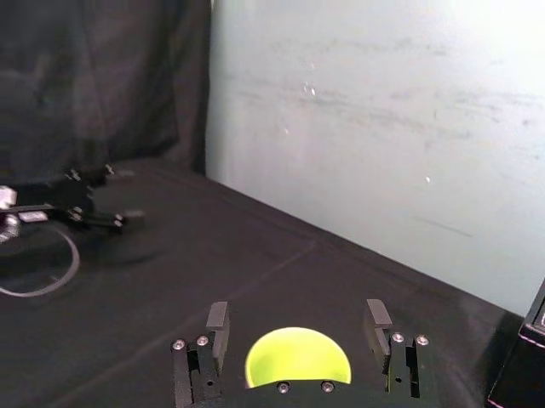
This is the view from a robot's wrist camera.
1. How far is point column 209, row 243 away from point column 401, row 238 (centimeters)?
45.3 cm.
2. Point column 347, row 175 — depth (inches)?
31.8 in.
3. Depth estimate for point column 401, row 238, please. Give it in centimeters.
75.1 cm.
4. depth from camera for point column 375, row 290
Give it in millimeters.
418 mm.
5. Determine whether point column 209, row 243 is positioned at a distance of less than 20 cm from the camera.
No.
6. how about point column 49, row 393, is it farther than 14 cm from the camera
Yes.
